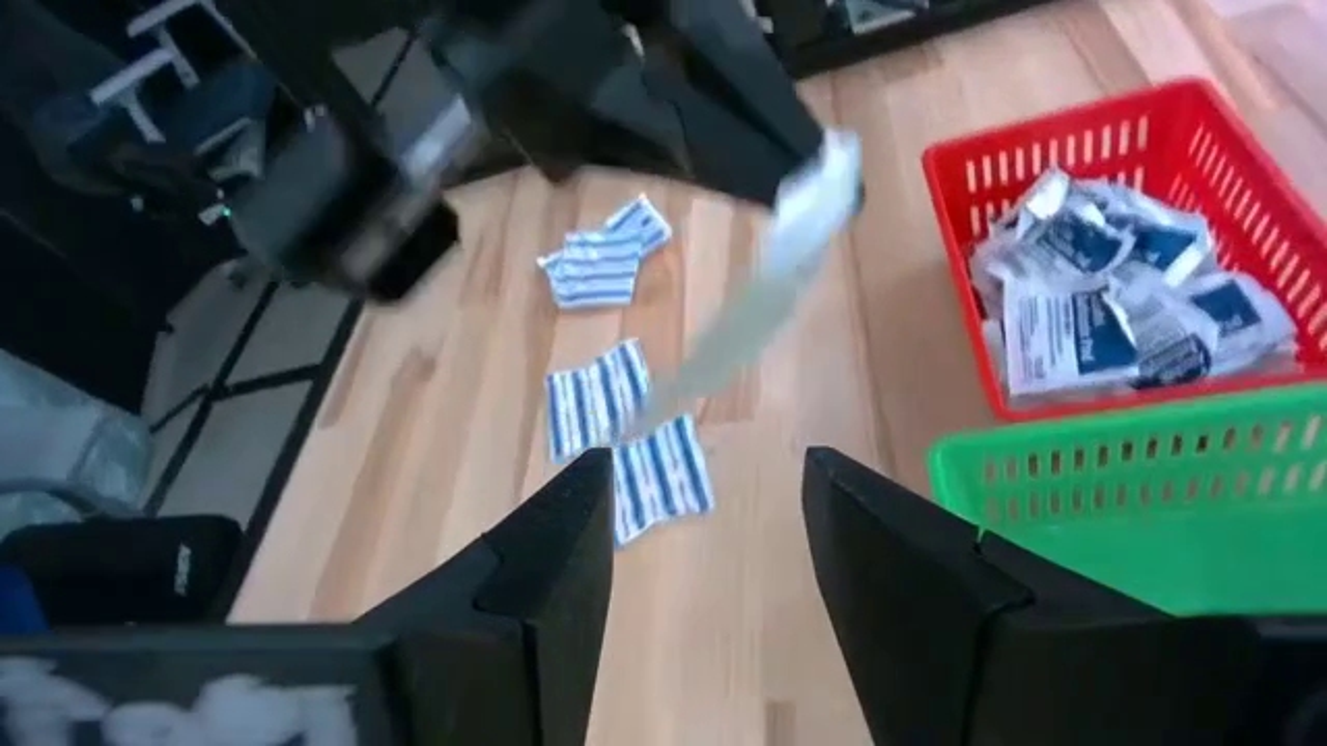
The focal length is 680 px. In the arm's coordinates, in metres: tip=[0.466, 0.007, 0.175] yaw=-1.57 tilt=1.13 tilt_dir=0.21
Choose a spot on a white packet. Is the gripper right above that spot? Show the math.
White packet: pixel (1070, 351)
Where the gripper would land: (903, 734)
Gap right in the image: about 0.090 m
Gap up in the image: about 0.104 m
Image right, in the arm's axes = (cos(yaw), sin(yaw)) = (cos(-1.57), sin(-1.57)) = (0.001, -1.000)
Image up, in the arm's axes = (-sin(yaw), cos(yaw)) = (1.000, 0.001)
Move = gap right * image right + gap up * image up = 0.090 * (0.001, -1.000) + 0.104 * (1.000, 0.001) = (0.104, -0.090) m
Goal = tip + move = (0.466, 0.007) + (0.104, -0.090) = (0.570, -0.083) m
Length of the move = sqrt(0.104^2 + (-0.090)^2) = 0.138 m
Lined up (within 0.02 m)? 0.138 >= 0.02, so no
